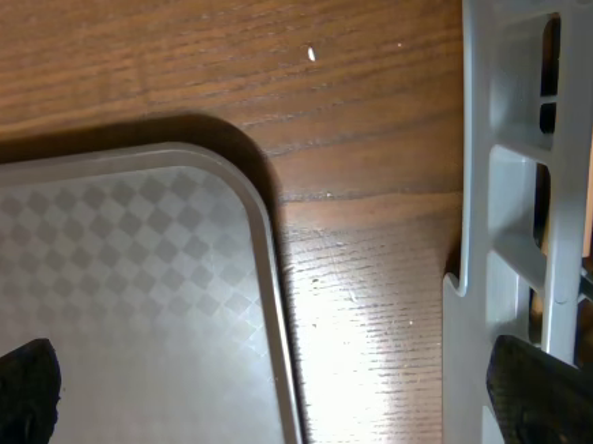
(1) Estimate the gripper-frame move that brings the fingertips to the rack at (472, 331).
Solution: The gripper should go 9.2 centimeters to the right, 5.7 centimeters down and 8.4 centimeters forward.
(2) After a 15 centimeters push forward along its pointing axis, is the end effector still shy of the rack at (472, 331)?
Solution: nope
